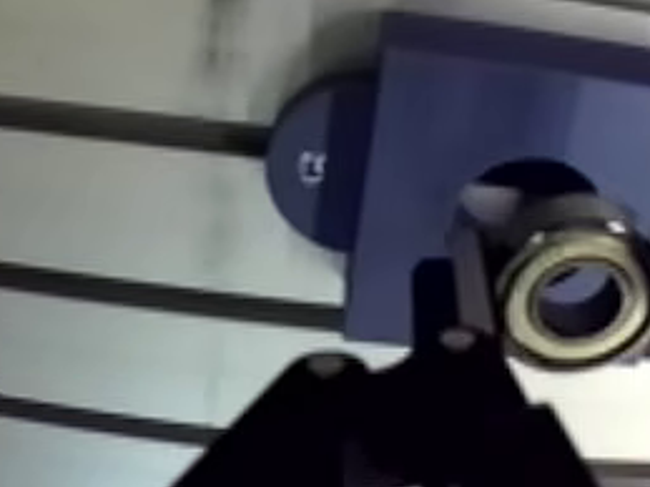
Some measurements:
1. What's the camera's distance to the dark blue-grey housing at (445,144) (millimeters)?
Roughly 202 millimeters
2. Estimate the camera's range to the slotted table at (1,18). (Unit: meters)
Roughly 0.215 meters
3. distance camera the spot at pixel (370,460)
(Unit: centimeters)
Roughly 12.9 centimeters
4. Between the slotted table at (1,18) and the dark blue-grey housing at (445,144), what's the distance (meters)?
Roughly 0.108 meters
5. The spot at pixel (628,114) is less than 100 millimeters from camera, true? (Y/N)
N
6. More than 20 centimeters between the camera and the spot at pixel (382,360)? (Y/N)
Y
